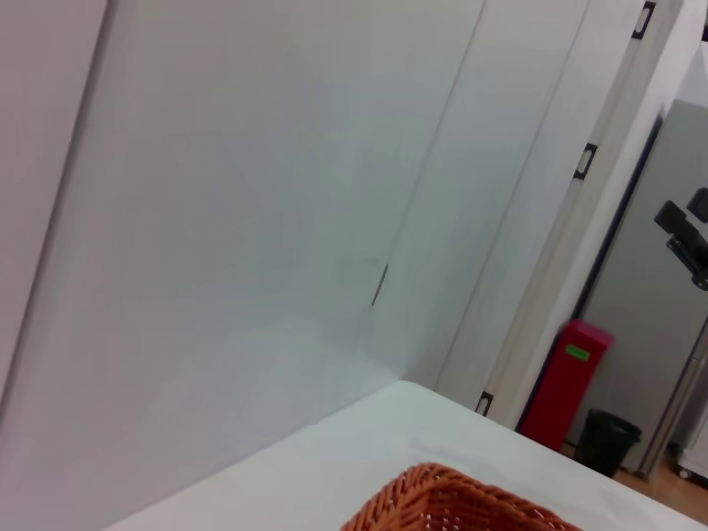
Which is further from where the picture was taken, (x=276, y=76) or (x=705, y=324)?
(x=705, y=324)

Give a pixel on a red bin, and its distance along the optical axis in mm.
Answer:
[564, 383], 2065 mm

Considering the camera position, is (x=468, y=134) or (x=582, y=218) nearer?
(x=468, y=134)

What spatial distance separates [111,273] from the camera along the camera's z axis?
0.303 metres

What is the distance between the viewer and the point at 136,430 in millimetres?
365

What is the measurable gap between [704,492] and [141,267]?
99.17 inches

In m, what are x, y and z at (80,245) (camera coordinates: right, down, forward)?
(-0.110, -0.010, 0.281)

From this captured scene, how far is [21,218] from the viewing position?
9.89 inches

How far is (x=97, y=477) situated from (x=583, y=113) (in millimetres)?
955

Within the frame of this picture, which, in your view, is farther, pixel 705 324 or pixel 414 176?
pixel 705 324

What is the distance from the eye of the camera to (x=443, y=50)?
20.86 inches

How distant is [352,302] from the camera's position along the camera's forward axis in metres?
0.559

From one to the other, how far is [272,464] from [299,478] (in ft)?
0.075

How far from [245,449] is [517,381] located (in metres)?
1.201

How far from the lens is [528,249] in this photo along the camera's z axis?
1.110m

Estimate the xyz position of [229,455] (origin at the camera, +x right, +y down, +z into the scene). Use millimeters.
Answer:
(-83, 132, 479)

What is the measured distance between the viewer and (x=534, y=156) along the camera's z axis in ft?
2.990

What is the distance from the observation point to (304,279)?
469mm
